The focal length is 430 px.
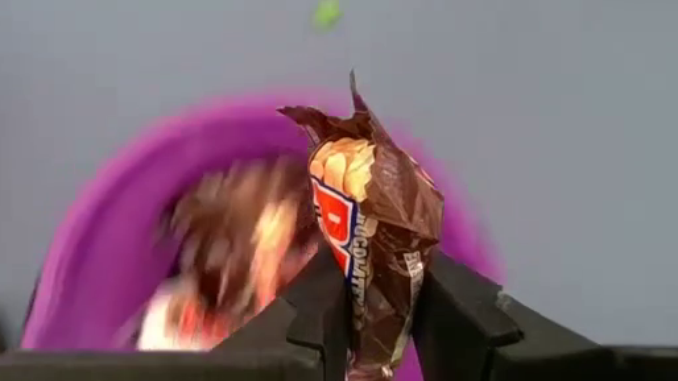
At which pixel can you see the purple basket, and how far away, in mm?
[106, 251], 171 mm

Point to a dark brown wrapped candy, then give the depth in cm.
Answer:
[371,232], 7.7 cm

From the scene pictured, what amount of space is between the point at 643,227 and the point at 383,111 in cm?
22.6

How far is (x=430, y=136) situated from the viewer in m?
0.31

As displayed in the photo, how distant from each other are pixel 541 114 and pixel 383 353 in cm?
29.4

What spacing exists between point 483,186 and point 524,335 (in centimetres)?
27.0

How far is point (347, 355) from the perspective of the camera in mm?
92

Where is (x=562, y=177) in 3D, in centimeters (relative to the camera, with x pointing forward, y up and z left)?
(32.8, 1.0, -17.1)

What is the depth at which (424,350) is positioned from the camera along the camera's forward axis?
0.08 metres

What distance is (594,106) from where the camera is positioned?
335 millimetres

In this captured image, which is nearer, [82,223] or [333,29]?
[82,223]

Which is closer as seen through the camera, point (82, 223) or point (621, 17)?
point (82, 223)

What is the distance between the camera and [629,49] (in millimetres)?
342

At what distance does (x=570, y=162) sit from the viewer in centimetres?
32.9

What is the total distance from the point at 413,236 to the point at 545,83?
0.995ft

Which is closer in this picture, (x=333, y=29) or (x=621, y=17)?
(x=333, y=29)

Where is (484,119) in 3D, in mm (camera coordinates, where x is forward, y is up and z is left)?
(319, 53, -108)

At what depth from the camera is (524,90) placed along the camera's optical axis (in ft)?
1.07

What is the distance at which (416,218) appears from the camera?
7.9 centimetres
